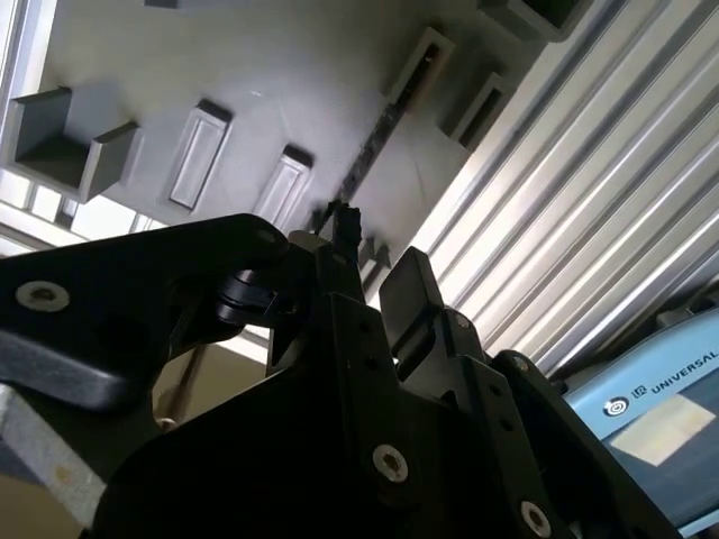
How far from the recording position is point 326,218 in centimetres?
23.4

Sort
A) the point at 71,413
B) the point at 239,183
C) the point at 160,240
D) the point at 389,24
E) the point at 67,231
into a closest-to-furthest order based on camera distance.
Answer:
the point at 71,413
the point at 160,240
the point at 389,24
the point at 239,183
the point at 67,231

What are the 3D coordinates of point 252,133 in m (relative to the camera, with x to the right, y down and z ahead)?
(-0.055, -0.071, 0.231)

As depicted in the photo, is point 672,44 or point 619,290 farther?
point 619,290

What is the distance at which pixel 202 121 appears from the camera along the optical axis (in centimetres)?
22.0

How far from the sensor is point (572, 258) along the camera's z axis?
0.930 ft

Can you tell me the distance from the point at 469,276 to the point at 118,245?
9.35 inches

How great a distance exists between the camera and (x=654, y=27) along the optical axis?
219mm

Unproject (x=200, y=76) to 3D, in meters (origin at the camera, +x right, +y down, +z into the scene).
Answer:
(-0.077, -0.094, 0.217)

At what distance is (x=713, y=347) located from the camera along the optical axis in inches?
10.91

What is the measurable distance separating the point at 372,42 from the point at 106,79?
13.2cm

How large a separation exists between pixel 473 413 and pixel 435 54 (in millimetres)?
169

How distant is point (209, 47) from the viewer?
0.21m

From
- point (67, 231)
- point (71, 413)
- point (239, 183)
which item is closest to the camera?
point (71, 413)

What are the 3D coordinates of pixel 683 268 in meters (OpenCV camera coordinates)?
(0.215, 0.000, 0.290)

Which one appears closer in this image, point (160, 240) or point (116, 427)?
point (116, 427)

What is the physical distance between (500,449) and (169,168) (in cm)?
21.7

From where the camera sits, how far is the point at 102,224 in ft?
0.85

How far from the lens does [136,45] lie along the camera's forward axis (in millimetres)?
209

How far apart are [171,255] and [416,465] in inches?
2.26

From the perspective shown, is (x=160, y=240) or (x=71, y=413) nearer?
(x=71, y=413)

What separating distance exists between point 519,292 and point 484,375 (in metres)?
0.22

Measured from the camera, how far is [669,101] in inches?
9.33
